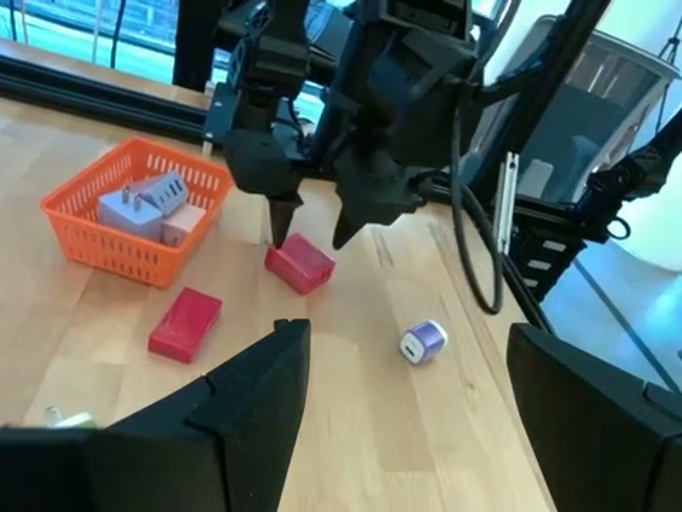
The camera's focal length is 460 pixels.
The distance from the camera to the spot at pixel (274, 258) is 18.3 inches.
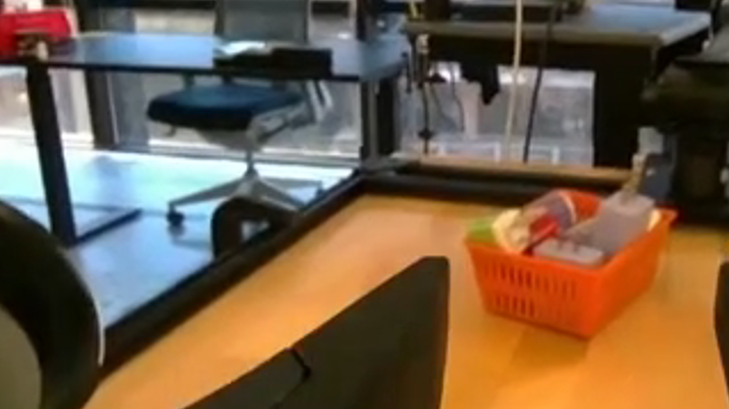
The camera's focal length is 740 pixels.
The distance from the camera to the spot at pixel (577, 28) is 44.5 inches.
